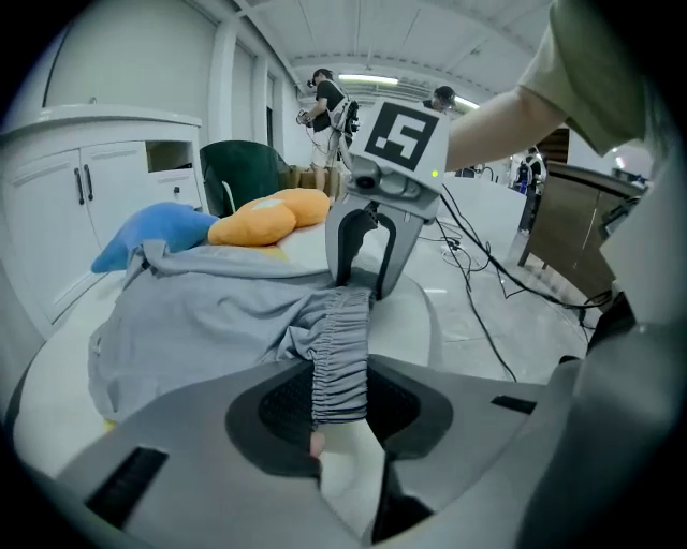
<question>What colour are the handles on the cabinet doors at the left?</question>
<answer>Black</answer>
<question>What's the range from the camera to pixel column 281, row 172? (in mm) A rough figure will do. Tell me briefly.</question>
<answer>Somewhere near 1397 millimeters.</answer>
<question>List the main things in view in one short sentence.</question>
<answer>There are two grippers holding a piece of clothing, soft cushions or plush toys, a white cabinet, a dark green chair, cables on the floor and a few people.</answer>
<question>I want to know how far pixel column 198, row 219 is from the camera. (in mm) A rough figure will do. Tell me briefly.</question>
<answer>325 millimeters or so.</answer>
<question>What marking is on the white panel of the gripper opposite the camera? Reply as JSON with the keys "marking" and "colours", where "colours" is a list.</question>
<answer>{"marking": "square fiducial-style marker", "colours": ["black", "white"]}</answer>
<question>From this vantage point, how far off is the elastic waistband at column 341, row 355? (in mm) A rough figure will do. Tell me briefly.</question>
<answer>Somewhere near 96 millimeters.</answer>
